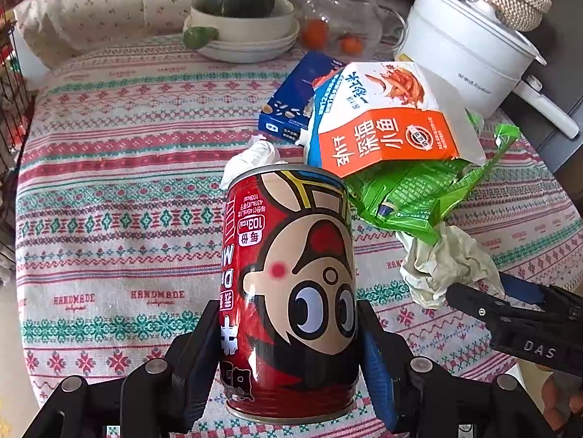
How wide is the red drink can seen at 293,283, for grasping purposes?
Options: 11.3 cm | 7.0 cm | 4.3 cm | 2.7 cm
4.3 cm
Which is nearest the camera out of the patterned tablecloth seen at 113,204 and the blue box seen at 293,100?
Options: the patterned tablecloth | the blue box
the patterned tablecloth
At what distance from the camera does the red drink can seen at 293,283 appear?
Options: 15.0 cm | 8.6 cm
8.6 cm
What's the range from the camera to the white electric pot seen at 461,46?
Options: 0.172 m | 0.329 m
0.329 m
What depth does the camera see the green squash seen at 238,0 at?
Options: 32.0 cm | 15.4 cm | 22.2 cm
32.0 cm
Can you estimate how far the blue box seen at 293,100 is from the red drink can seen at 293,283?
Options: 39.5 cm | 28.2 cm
28.2 cm
